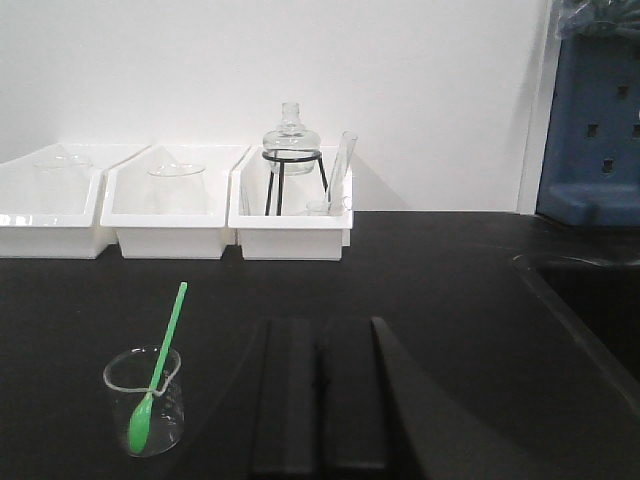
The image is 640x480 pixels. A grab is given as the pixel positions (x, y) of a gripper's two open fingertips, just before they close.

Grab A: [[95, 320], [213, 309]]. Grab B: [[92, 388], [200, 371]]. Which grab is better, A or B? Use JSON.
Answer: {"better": "B", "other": "off_balance"}

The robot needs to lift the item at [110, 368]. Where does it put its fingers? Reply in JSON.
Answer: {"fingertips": [[100, 383], [201, 375]]}

